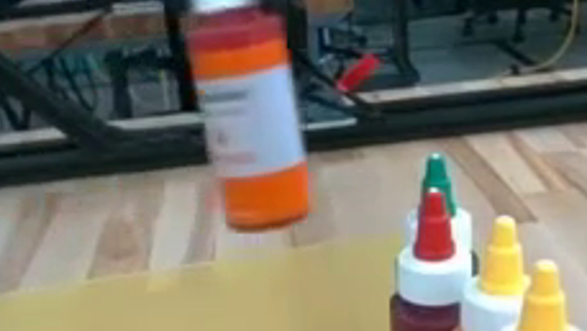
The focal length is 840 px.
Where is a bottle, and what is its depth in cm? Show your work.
Location: (234, 34)
Opposite edges: (194, 67), (285, 50)
Size in the image = √((285 − 194)² + (67 − 50)²) = 93 px
True size ≈ 3.3 cm
Depth = focal length × true size ÷ size in the image = 840 × 3.3 ÷ 93 = 29.8 cm
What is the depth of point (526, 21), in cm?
471.8
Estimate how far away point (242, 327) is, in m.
0.406
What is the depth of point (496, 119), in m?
0.757
